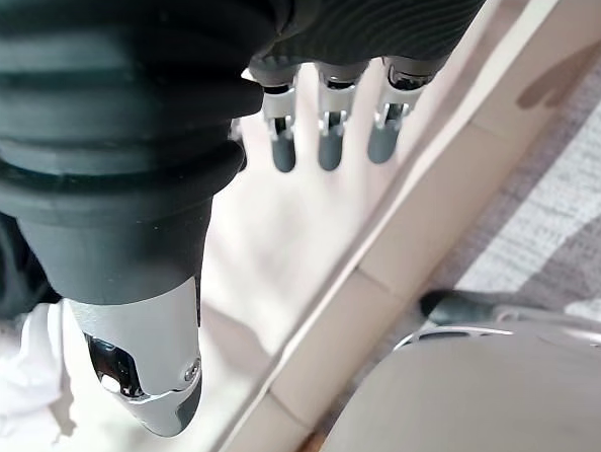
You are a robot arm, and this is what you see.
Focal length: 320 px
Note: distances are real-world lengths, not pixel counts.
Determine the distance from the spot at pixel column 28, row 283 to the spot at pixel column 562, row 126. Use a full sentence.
A straight line from the spot at pixel column 28, row 283 to the spot at pixel column 562, row 126 would be 76.9 centimeters long.
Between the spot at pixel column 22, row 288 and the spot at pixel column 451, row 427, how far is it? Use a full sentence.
The real-world distance between the spot at pixel column 451, row 427 and the spot at pixel column 22, row 288 is approximately 35.8 centimeters.
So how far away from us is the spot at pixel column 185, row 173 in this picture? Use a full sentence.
The distance from the camera to the spot at pixel column 185, row 173 is 5.2 centimeters.
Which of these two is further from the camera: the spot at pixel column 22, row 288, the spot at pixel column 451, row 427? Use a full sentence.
Measured from the camera, the farther of the spot at pixel column 22, row 288 and the spot at pixel column 451, row 427 is the spot at pixel column 22, row 288.
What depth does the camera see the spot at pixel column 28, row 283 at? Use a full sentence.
In this image, the depth of the spot at pixel column 28, row 283 is roughly 28.3 centimeters.
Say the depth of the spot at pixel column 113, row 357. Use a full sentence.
The range from the camera to the spot at pixel column 113, row 357 is 6.8 centimeters.
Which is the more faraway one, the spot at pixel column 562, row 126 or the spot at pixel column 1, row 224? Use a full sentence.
Of the spot at pixel column 562, row 126 and the spot at pixel column 1, row 224, the more remote from the camera is the spot at pixel column 562, row 126.
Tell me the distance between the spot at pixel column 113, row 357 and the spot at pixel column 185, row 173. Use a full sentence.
As the crow flies, the spot at pixel column 113, row 357 to the spot at pixel column 185, row 173 is 4.7 centimeters.
